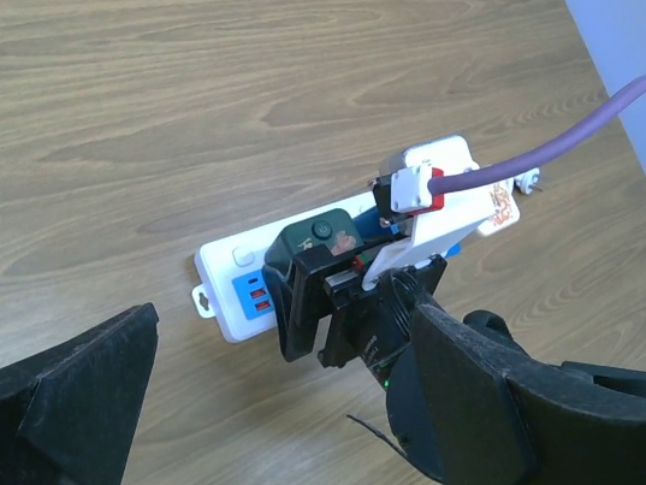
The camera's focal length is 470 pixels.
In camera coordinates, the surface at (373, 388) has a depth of 0.416 m.
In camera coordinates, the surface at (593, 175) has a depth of 0.642 m.
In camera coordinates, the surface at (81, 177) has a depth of 0.354 m.
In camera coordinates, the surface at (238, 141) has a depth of 0.422 m.
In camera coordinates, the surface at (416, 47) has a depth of 0.556 m.
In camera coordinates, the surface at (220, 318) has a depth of 0.356 m.
